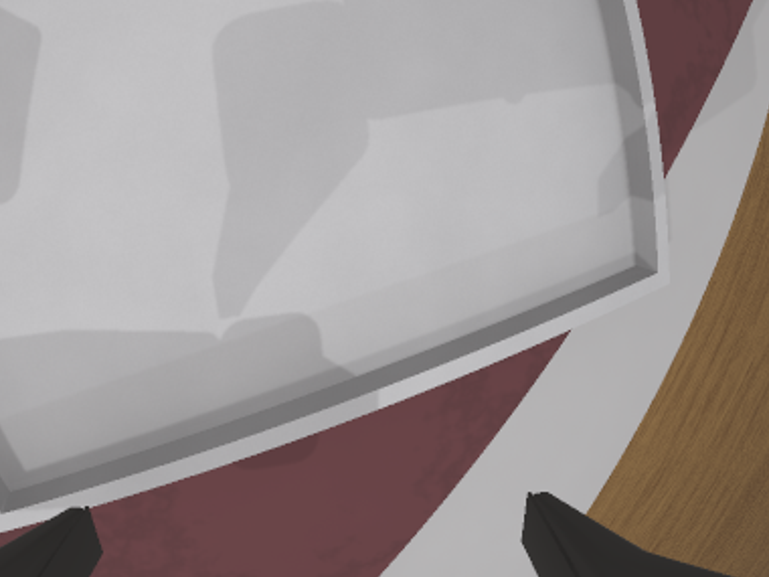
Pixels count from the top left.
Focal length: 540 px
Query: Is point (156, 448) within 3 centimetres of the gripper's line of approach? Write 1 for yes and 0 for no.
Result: 0
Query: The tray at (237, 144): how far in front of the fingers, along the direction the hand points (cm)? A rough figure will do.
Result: 5
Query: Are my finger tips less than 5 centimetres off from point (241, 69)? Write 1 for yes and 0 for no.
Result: 0
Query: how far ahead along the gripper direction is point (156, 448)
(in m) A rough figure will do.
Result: 0.05
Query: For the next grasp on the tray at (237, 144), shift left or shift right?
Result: left
